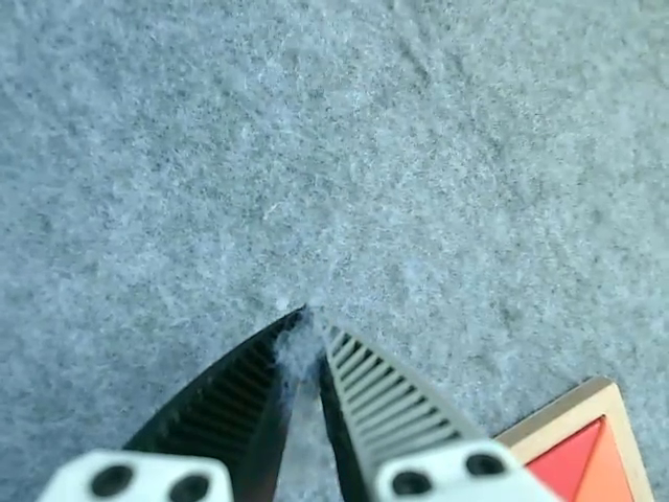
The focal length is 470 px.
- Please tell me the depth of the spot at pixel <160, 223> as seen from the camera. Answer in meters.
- 0.143 meters
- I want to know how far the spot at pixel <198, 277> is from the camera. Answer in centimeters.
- 14.6 centimeters
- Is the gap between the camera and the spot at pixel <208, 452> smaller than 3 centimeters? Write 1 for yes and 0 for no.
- 0
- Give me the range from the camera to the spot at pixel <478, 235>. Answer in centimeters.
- 17.0 centimeters
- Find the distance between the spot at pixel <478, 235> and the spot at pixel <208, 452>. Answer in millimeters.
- 122 millimeters
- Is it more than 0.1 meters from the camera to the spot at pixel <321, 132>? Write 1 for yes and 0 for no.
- 1
